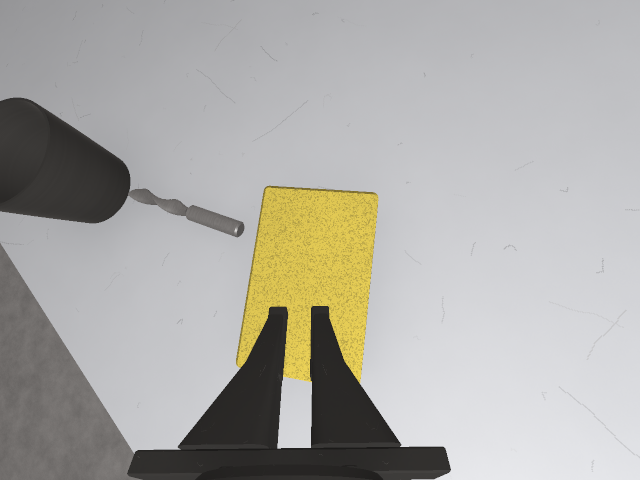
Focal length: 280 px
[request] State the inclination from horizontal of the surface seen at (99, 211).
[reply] 84 deg
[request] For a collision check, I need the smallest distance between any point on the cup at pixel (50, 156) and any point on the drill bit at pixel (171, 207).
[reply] 1 centimeter
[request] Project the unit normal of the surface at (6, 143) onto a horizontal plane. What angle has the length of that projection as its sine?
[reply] 85 deg
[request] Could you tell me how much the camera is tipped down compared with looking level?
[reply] 76 deg
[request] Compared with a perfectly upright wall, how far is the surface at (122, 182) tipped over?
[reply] 7 deg
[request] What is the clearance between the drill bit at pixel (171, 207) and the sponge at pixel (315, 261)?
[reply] 2 centimeters
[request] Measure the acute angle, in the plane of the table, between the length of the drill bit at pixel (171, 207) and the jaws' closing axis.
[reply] 21 deg
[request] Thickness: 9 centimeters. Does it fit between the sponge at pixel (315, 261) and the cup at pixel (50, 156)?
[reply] yes
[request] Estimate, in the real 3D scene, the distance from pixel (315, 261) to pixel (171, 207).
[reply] 12 centimeters
